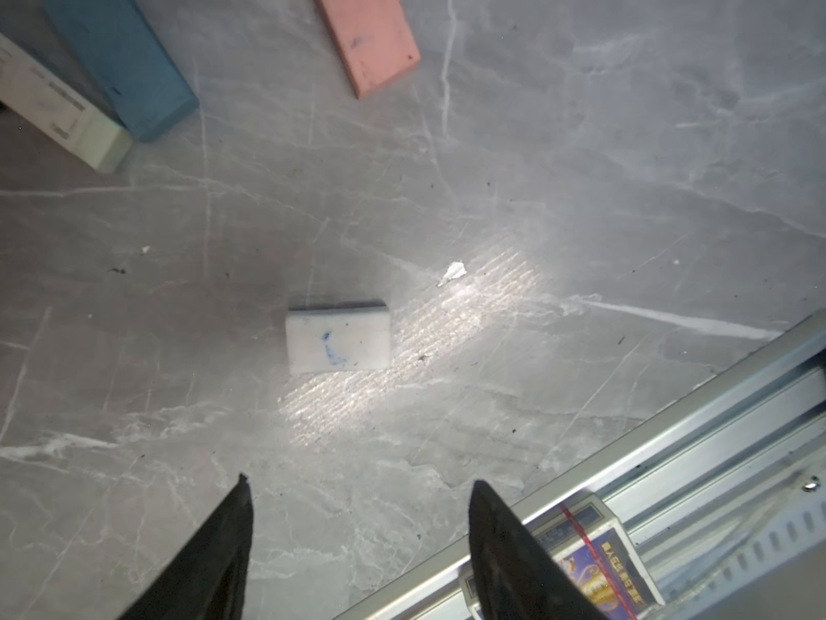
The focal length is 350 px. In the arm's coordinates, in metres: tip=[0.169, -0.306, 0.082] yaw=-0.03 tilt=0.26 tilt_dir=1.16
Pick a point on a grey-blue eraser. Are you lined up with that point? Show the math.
Grey-blue eraser: at (104, 29)
Spot straight below the gripper: (349, 386)
Gap right in the picture ≈ -0.079 m
Gap up in the picture ≈ 0.128 m
Picture right, in the arm's axes = (cos(yaw), sin(yaw)) = (cos(-0.03), sin(-0.03)) = (1.000, -0.030)
Picture up, in the arm's axes = (-sin(yaw), cos(yaw)) = (0.030, 1.000)
Move = gap right × picture right + gap up × picture up = -0.079 × (1.000, -0.030) + 0.128 × (0.030, 1.000) = (-0.075, 0.130) m
Goal = tip + move = (0.169, -0.306) + (-0.075, 0.130) = (0.094, -0.176) m
Length of the move = √((-0.075)² + 0.130²) = 0.150 m
Lined up (within 0.02 m)? 0.150 ≥ 0.02, so no
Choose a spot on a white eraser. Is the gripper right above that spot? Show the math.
White eraser: at (335, 341)
Spot straight below the gripper: (349, 386)
Gap right in the picture ≈ -0.007 m
Gap up in the picture ≈ 0.024 m
Picture right, in the arm's axes = (cos(yaw), sin(yaw)) = (cos(-0.03), sin(-0.03)) = (1.000, -0.030)
Picture up, in the arm's axes = (-sin(yaw), cos(yaw)) = (0.030, 1.000)
Move = gap right × picture right + gap up × picture up = -0.007 × (1.000, -0.030) + 0.024 × (0.030, 1.000) = (-0.006, 0.024) m
Goal = tip + move = (0.169, -0.306) + (-0.006, 0.024) = (0.163, -0.282) m
Length of the move = √((-0.006)² + 0.024²) = 0.025 m
Lined up (within 0.02 m)? 0.025 ≥ 0.02, so no
